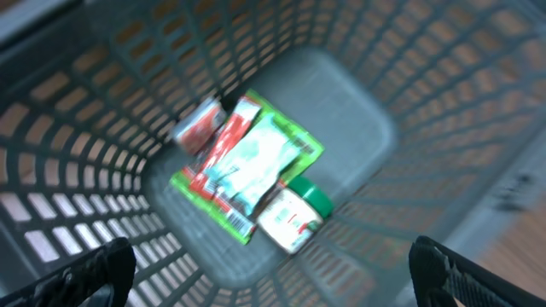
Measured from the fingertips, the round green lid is 0.25m away.
